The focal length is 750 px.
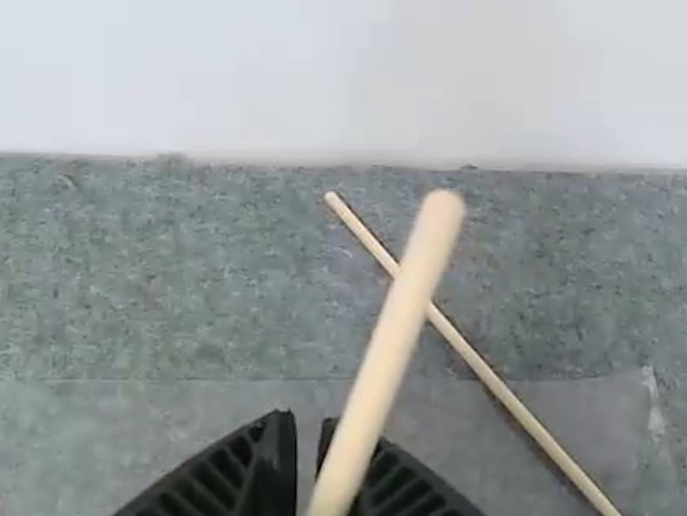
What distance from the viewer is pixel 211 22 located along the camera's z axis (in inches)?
11.79

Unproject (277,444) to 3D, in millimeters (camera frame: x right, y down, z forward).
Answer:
(-11, 31, 122)

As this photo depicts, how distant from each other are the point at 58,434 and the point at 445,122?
214 millimetres

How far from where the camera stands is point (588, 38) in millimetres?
313

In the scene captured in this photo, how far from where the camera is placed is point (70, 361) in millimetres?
300

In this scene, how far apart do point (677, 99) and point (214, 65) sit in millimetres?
204

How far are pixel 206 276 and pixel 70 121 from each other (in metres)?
0.096

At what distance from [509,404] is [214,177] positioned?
166 mm

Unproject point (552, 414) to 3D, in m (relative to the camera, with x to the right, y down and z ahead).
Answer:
(0.086, 0.064, 0.306)

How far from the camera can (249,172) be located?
1.147 feet

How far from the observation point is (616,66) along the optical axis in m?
0.326

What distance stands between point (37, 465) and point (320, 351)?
118 millimetres

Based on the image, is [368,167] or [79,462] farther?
[368,167]

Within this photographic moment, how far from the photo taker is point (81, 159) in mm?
348

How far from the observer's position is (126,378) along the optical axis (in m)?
0.299

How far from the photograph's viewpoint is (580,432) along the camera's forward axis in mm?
303

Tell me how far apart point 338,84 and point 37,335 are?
165 mm

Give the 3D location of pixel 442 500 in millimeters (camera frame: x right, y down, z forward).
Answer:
(14, 35, 108)

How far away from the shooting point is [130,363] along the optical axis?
0.990 ft
